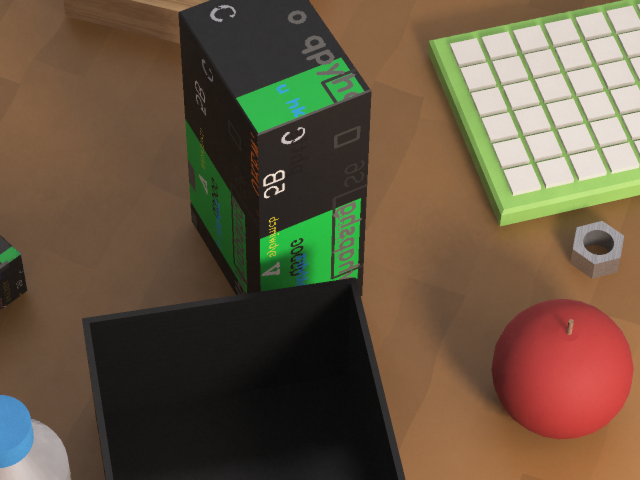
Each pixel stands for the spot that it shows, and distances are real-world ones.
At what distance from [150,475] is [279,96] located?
208 mm

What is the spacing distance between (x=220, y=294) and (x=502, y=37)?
231 millimetres

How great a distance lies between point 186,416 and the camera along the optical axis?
3.598 feet

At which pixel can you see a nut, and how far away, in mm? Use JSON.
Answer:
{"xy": [600, 238], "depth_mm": 1162}

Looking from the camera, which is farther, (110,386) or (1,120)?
(1,120)

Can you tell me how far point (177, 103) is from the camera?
4.012 feet

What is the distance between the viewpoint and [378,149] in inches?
47.43

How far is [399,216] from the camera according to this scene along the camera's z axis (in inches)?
46.34

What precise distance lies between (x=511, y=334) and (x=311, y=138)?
14.7 cm

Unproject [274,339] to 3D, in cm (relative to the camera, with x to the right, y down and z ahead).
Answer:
(-2.3, 5.0, 107.3)

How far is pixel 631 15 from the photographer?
4.079 ft

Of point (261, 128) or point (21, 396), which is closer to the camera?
point (261, 128)

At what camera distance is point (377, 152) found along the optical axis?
3.948 ft

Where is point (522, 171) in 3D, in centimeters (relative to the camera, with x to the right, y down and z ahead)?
(11.0, -3.7, 117.5)

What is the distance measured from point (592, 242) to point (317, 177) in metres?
0.196

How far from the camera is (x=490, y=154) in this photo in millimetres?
1185

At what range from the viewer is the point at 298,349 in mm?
1084

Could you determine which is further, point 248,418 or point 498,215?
point 498,215
